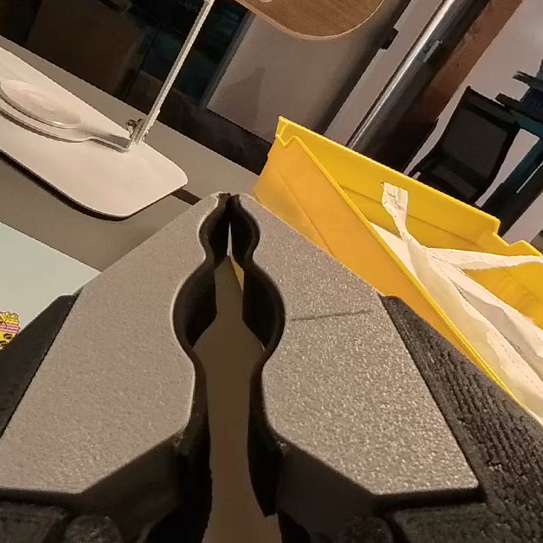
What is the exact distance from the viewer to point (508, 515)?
0.216 feet

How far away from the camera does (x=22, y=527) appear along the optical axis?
61mm

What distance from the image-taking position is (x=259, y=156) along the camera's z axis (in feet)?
12.112

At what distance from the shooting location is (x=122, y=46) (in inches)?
102.13

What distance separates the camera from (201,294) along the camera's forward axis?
10.7 cm

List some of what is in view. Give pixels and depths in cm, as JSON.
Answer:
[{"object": "paper-filled yellow bin", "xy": [338, 194], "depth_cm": 25.4}]

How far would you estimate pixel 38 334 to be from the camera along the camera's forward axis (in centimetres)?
8.6

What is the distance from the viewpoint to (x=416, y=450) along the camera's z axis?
0.072m

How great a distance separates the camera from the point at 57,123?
367 mm
